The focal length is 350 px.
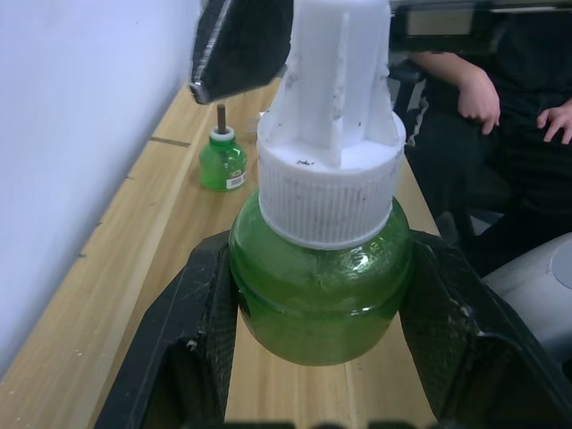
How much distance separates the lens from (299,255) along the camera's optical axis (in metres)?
0.07

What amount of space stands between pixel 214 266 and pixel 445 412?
0.05 m

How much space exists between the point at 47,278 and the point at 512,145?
99.4cm

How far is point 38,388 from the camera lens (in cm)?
20.2

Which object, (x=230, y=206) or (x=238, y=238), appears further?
(x=230, y=206)

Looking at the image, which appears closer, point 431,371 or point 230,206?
point 431,371

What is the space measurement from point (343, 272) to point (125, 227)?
0.28 meters

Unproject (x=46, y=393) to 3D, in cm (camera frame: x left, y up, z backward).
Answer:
(13.8, -10.3, -20.0)

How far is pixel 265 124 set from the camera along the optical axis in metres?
0.06

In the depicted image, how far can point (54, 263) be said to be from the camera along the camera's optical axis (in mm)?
270

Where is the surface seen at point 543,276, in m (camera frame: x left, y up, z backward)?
(-0.262, -0.065, -0.358)

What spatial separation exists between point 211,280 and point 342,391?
18.1cm

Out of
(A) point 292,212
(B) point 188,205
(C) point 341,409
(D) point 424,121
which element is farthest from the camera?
(D) point 424,121

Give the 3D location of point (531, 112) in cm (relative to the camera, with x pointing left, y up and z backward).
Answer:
(-59.8, 24.8, -85.9)

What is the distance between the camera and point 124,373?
0.06 meters

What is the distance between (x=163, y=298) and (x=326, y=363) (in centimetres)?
4.0

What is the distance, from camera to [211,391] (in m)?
0.06

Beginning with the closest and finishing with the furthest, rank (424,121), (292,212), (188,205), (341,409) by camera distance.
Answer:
(292,212) < (341,409) < (188,205) < (424,121)

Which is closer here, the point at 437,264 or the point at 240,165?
the point at 437,264

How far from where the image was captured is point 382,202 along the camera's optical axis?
0.203 ft

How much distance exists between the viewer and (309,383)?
0.704 feet

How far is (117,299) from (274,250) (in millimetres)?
222

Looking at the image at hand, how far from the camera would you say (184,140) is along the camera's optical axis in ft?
1.32
